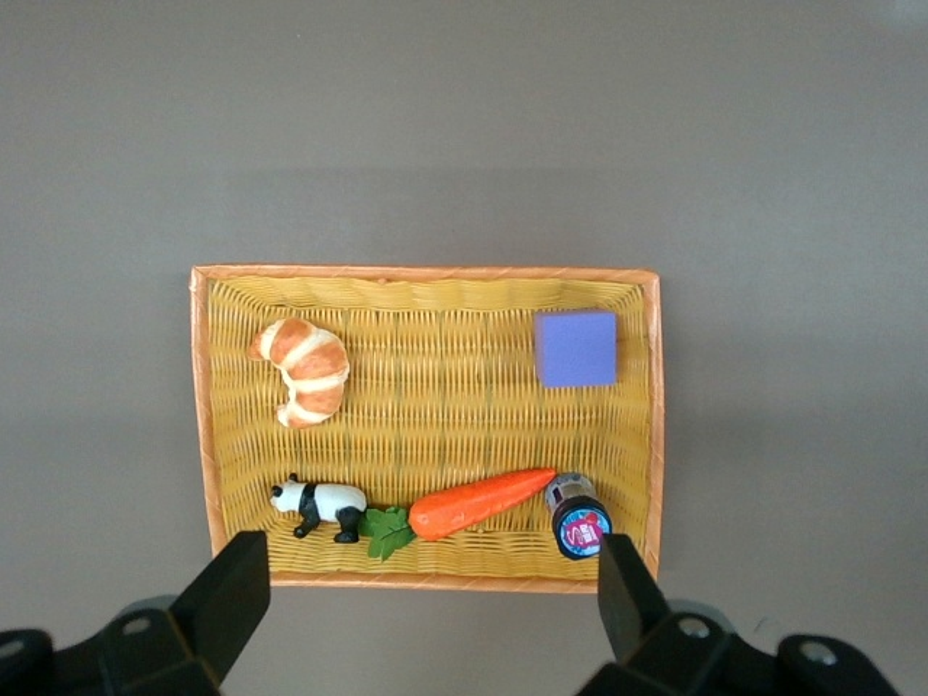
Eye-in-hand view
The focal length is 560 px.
Input: How far am I from the basket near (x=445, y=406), measured at the fingertips in inches? Number only.
Output: 14.7
Input: According to the camera on the gripper, do we move up or down to point at the croissant?
Output: up
Input: The purple cube sideways from the fingers: how far in inches?
Output: 3.9 to the right
Input: Horizontal alignment with the croissant requires moving which way, left or right?
Output: left
Input: From the camera's perspective on the wrist, up or down to point at the purple cube?
Output: up
Input: Determine the axial distance between the fingertips and the purple cube. (in inches) Number only.
Output: 12.1
Input: Is the croissant still farther away than 8 inches along the line the tool tip is pointing?
Output: Yes.
